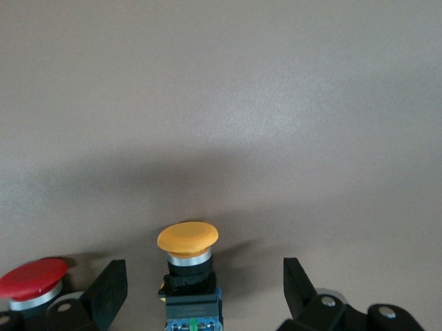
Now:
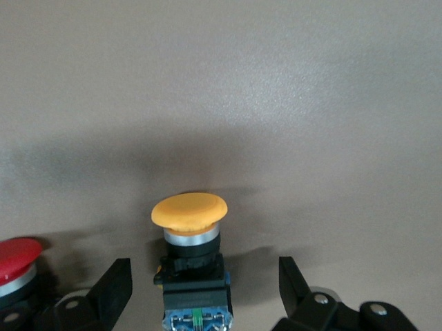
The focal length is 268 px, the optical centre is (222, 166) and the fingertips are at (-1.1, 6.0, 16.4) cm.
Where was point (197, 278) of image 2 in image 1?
[193, 292]
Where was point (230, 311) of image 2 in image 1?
[220, 321]
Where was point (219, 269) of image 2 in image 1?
[212, 286]
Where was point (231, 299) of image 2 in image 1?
[222, 311]
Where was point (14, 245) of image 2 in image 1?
[44, 264]
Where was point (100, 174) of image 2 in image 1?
[116, 198]
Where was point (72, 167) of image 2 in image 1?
[92, 192]
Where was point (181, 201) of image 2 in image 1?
[181, 229]
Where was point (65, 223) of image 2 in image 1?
[86, 245]
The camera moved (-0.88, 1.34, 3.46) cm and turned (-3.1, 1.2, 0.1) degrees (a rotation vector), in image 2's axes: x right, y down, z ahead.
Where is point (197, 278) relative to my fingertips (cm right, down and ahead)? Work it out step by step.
Same point in image 1: (193, 292)
Lens distortion: small
With the camera's turn undone = (193, 292) rotated by (3.1, -1.2, -0.1) degrees = (188, 275)
Disparity in x = 188 - 197 = -9 px, too small to triangulate
Depth ~ 14.0 cm
Right of the camera = (x - centre x) * depth / focal length = (197 - 222) * 14.0 / 268 = -1.3 cm
Down from the camera = (y - centre y) * depth / focal length = (278 - 166) * 14.0 / 268 = 5.9 cm
Offset = (right, down, depth) - fingertips = (-1.3, 5.9, 14.0) - (-1.1, 6.0, 16.4) = (-0.2, -0.1, -2.4) cm
Between the fingers? yes
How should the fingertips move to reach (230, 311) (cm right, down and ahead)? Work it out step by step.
Same point in image 1: (220, 321)
Lens distortion: small
With the camera's turn undone = (220, 321) rotated by (3.1, -1.2, -0.1) degrees = (215, 302)
Disparity in x = 215 - 230 = -15 px
Pixels from centre = 215 - 222 = -7 px
Depth = (focal length * move right - pixels from centre * move ahead) / disparity = (268 * (-0.88) - (-7) * 3.46) / (-15) = (-235.84 - (-24.22)) / (-15) = -211.62 / (-15) = 14.1 cm
Right of the camera = (x - centre x) * depth / focal length = (230 - 222) * 14.1 / 268 = 0.4 cm
Down from the camera = (y - centre y) * depth / focal length = (311 - 166) * 14.1 / 268 = 7.6 cm
Offset = (right, down, depth) - fingertips = (0.4, 7.6, 14.1) - (-1.1, 6.0, 16.4) = (1.5, 1.6, -2.3) cm
Between the fingers? maybe
